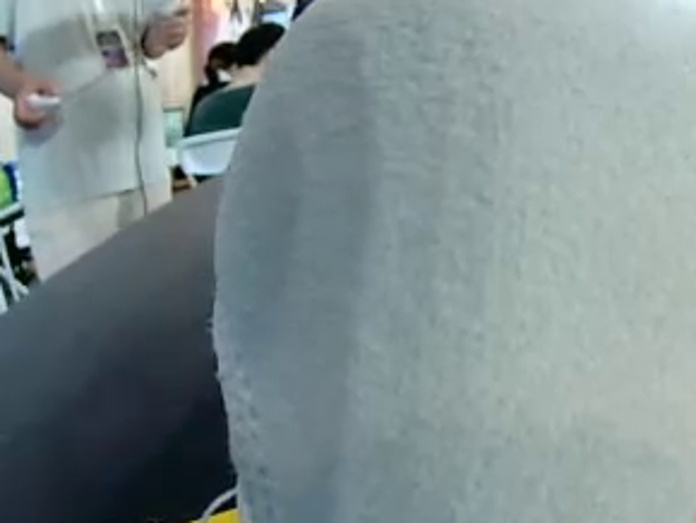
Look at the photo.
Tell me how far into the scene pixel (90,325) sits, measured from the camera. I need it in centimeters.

around 30.6 centimeters

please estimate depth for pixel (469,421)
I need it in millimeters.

around 42 millimeters

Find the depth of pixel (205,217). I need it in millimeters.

around 547 millimeters

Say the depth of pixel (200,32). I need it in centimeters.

around 413.7 centimeters

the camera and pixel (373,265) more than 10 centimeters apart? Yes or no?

no

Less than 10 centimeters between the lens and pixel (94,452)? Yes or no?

no

